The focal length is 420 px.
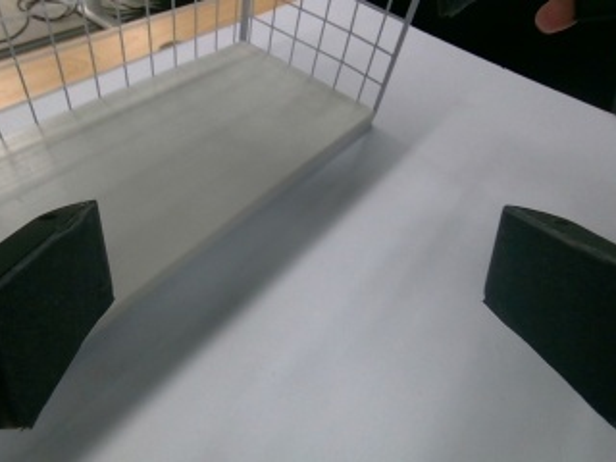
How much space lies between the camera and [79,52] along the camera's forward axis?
0.366 m

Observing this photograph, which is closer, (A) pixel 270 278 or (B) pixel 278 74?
(A) pixel 270 278

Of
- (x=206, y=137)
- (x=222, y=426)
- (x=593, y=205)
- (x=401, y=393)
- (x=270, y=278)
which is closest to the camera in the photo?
(x=222, y=426)

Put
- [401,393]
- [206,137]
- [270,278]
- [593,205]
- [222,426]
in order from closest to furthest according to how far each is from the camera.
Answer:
[222,426] < [401,393] < [270,278] < [206,137] < [593,205]

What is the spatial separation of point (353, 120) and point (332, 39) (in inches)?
6.75

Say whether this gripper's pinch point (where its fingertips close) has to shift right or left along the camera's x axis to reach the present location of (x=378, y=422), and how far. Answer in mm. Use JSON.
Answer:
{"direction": "right", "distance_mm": 35}

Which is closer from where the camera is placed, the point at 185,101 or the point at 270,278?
the point at 270,278

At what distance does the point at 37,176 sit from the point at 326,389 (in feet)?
0.697

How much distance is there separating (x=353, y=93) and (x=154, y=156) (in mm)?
209

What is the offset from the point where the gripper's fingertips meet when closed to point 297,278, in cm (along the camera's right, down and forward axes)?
(-0.6, 2.1, 13.9)

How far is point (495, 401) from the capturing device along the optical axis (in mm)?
228

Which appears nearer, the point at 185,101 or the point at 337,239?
the point at 337,239

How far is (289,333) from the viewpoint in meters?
0.227

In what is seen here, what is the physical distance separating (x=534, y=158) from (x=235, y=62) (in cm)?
28.0

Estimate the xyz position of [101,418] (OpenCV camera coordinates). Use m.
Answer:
(-0.093, 0.085, 0.180)

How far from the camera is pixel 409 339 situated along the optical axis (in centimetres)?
24.1

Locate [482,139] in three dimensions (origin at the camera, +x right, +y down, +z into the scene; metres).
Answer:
(0.157, -0.083, 0.394)

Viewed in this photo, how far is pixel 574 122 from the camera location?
44.6cm

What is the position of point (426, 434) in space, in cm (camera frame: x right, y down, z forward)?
(5.7, 9.9, 20.8)

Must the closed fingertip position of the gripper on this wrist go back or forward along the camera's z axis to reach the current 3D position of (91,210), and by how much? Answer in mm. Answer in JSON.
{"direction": "back", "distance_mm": 33}

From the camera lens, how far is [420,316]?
25.3cm

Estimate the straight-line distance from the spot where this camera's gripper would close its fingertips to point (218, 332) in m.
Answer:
0.125

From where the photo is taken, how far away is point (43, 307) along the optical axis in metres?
0.067

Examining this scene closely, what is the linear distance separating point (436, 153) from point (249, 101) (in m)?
0.163

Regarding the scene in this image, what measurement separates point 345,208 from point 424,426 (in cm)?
14.7

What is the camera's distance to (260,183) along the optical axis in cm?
27.8

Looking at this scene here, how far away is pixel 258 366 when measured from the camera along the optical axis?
0.212 metres
